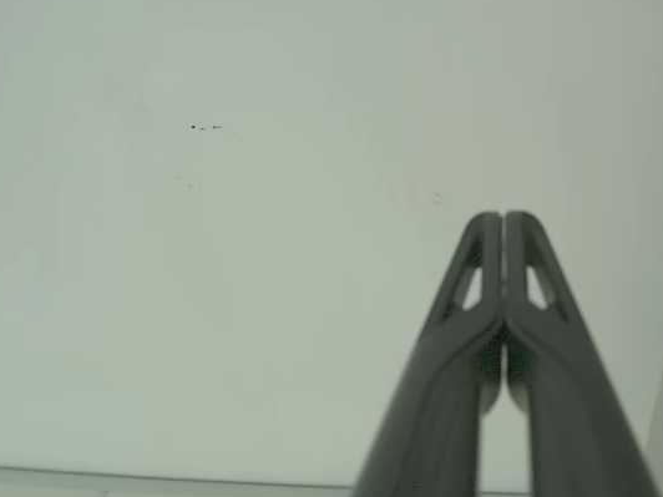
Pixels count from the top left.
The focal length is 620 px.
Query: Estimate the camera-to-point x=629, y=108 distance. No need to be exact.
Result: Maybe 563 mm.
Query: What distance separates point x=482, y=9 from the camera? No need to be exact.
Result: I'd say 543 mm.
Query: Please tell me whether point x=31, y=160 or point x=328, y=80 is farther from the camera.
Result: Point x=31, y=160, it's more distant.
